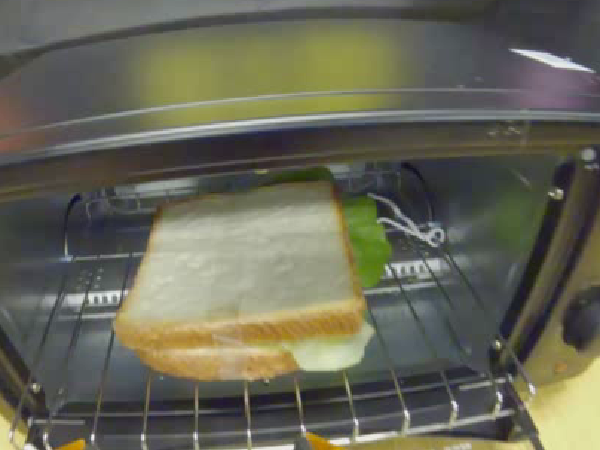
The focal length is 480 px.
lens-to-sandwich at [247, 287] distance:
20 cm
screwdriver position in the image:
Not in the image
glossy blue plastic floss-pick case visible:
No
